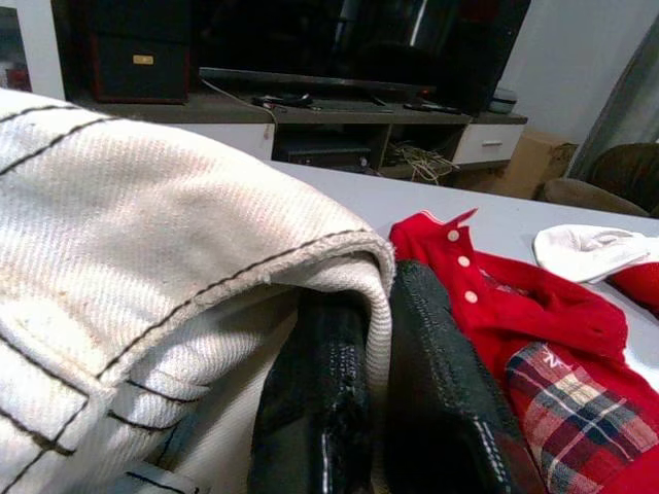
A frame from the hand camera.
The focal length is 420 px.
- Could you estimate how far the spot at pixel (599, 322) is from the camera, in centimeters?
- around 32.1 centimeters
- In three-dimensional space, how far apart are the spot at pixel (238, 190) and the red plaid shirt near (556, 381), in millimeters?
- around 305 millimeters
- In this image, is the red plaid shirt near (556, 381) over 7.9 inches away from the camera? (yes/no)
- yes
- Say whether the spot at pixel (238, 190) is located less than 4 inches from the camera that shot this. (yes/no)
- yes
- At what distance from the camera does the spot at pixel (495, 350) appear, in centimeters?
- around 33.4 centimeters
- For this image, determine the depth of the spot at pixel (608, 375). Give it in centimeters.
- around 30.9 centimeters
